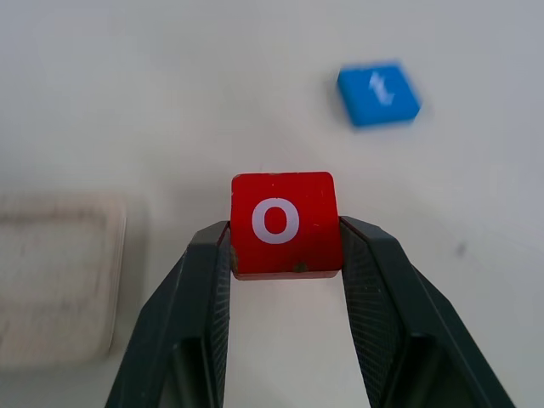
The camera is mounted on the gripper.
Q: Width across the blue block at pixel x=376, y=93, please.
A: ~0.032 metres
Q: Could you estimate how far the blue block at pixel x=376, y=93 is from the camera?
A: ~0.160 metres
